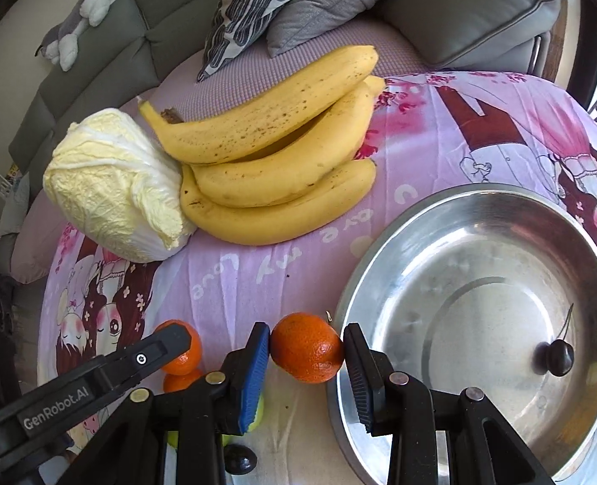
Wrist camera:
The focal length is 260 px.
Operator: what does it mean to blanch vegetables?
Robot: boil briefly, then cool in ice water
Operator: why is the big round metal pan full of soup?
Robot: it's not, there's no soup in it
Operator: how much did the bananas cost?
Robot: i can't tell the price of the bananas from a photo.
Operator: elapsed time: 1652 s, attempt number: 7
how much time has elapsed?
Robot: 1652 seconds have elapsed.
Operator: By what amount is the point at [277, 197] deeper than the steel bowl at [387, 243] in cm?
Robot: about 2.9cm
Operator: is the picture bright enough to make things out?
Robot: yes, it's well lit
